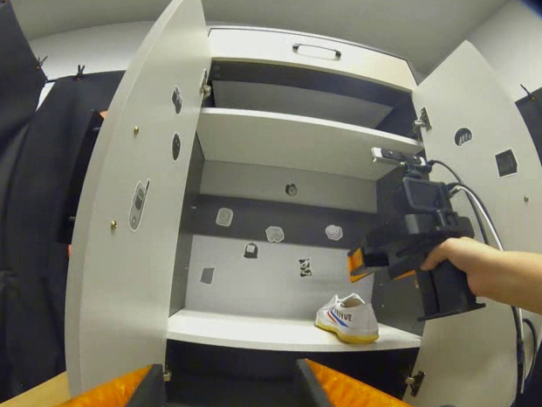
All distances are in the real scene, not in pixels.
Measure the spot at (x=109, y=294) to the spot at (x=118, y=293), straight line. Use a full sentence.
In the real scene, the spot at (x=109, y=294) and the spot at (x=118, y=293) are separated by 1.7 cm, point to point.
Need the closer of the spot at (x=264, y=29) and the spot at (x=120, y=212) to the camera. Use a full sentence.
Between the spot at (x=264, y=29) and the spot at (x=120, y=212), the lens is nearest to the spot at (x=120, y=212).
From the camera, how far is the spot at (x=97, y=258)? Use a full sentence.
Seen from the camera, the spot at (x=97, y=258) lies at a depth of 15.7 cm.
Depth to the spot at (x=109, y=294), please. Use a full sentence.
Along the camera's viewing axis, the spot at (x=109, y=294) is 17.5 cm out.
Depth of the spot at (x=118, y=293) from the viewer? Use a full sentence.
Relative to the camera, the spot at (x=118, y=293) sits at a depth of 19.1 cm.
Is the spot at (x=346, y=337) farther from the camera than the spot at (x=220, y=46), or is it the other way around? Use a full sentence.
Of the spot at (x=346, y=337) and the spot at (x=220, y=46), the more remote from the camera is the spot at (x=220, y=46).
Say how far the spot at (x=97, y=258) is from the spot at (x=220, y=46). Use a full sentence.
The straight-line distance between the spot at (x=97, y=258) and the spot at (x=220, y=46) is 60.2 cm.
